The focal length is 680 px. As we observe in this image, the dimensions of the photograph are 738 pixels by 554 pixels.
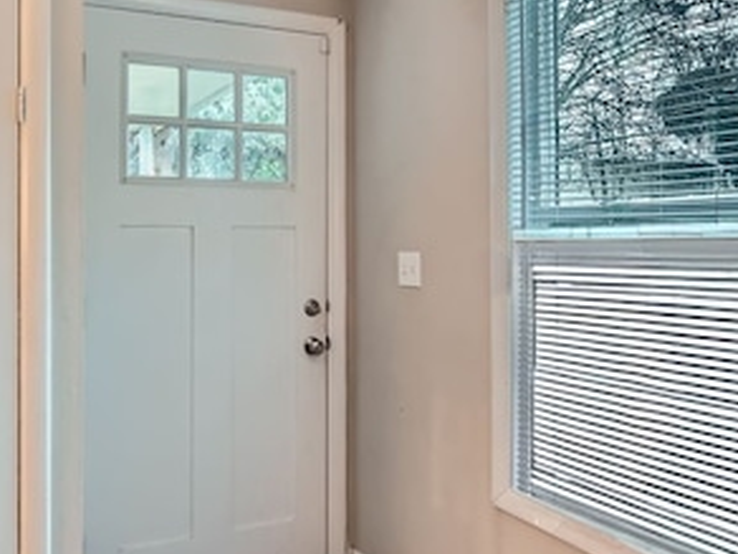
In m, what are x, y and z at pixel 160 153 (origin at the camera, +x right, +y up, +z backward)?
(-0.77, 0.45, -2.36)

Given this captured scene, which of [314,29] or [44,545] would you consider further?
[314,29]

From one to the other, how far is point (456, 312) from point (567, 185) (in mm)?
551

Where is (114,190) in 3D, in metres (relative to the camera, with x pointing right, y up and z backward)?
(-0.90, 0.30, -2.26)

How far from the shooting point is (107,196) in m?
2.25

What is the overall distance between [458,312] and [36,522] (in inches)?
54.5

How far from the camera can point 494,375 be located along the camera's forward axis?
7.01 feet

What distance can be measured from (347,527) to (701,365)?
1646mm

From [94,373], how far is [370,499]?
119 cm

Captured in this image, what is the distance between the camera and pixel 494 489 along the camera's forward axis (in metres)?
2.15

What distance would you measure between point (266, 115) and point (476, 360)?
1202 millimetres

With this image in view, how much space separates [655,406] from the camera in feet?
5.82

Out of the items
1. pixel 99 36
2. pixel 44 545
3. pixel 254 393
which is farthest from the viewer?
pixel 254 393

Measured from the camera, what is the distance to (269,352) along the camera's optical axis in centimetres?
263

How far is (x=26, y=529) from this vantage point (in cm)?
152

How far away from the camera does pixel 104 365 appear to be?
227 centimetres

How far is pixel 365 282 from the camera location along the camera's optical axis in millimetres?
2745

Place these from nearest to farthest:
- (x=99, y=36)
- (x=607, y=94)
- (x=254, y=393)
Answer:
(x=607, y=94) → (x=99, y=36) → (x=254, y=393)

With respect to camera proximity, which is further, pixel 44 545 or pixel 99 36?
pixel 99 36

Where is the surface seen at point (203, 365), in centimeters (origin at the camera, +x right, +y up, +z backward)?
(-63, -33, -247)

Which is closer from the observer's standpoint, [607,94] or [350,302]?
[607,94]

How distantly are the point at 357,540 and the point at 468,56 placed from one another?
6.17 feet

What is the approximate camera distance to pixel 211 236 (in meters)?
2.48
